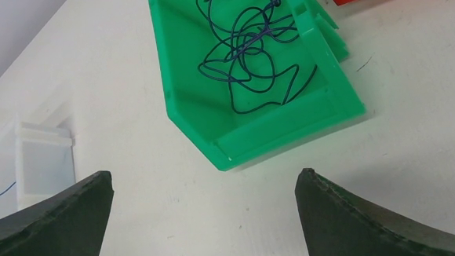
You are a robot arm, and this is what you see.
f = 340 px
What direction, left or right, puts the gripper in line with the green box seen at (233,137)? right
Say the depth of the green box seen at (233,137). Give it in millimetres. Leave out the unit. 254
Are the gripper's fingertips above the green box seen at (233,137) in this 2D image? no
